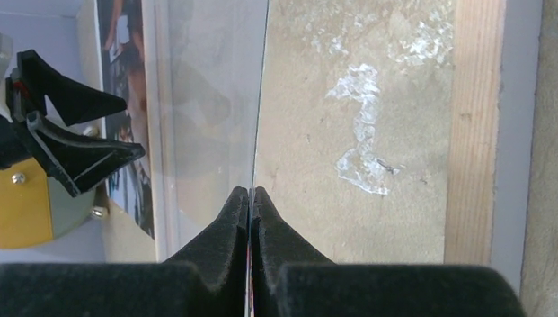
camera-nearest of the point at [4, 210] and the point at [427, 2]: The point at [427, 2]
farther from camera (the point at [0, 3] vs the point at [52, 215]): The point at [0, 3]
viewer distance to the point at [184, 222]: 38.7 centimeters
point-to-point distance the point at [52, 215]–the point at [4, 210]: 7.2 centimeters
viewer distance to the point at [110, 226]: 69.8 centimeters
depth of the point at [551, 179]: 12.1 centimeters
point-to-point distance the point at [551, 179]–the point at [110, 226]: 70.7 centimeters
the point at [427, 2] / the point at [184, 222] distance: 30.7 centimeters
